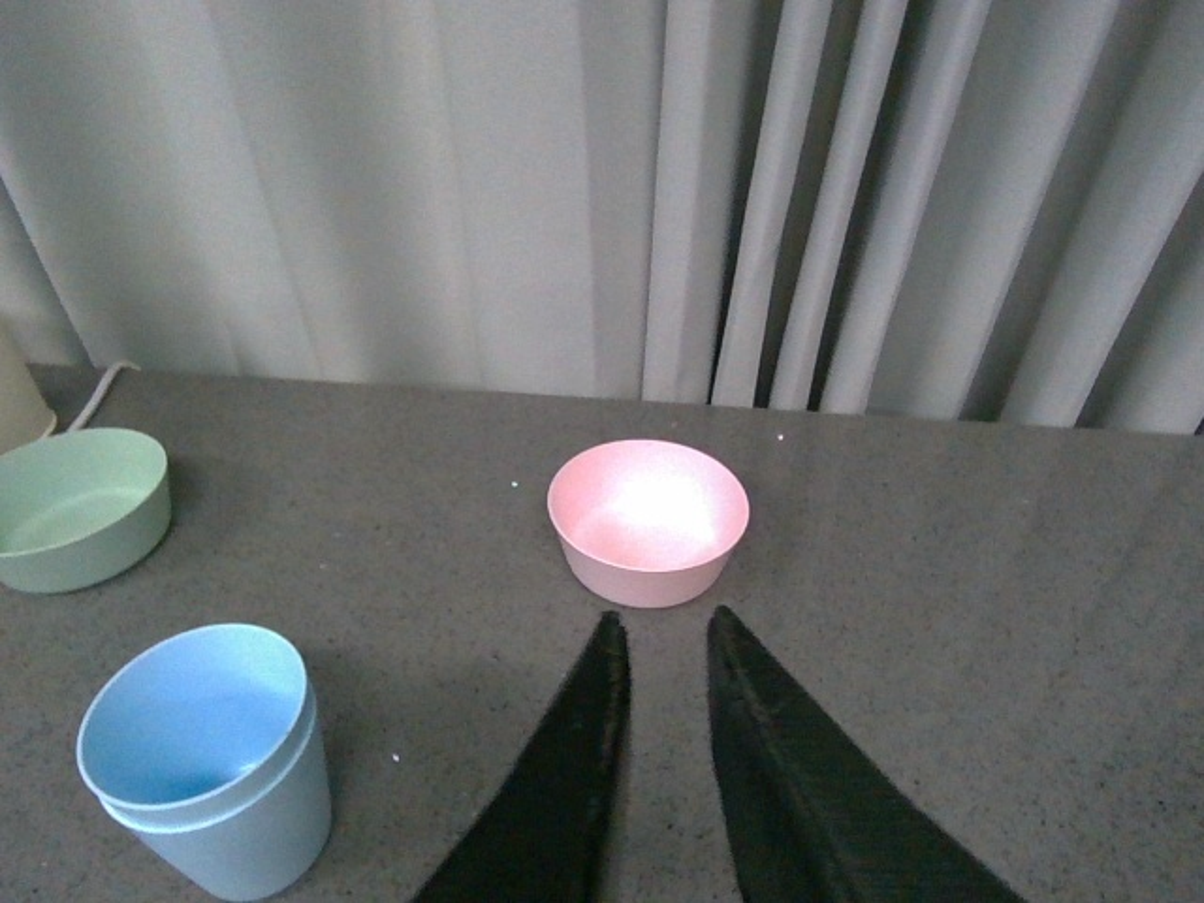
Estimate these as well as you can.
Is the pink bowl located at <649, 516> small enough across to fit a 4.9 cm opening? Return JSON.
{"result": false}

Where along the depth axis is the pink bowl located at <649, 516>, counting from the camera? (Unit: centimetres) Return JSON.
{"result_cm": 49.4}

